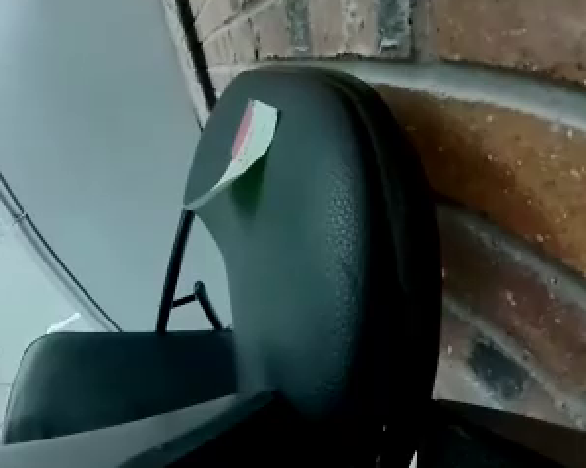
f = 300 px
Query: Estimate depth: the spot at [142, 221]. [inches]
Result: 29.9 inches
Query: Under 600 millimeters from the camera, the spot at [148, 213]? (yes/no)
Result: no
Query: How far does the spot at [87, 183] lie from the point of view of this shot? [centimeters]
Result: 66.3 centimeters
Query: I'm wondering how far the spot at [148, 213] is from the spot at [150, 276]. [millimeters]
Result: 197 millimeters
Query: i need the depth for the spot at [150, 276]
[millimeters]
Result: 841 millimeters
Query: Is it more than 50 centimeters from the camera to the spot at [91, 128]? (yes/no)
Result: yes
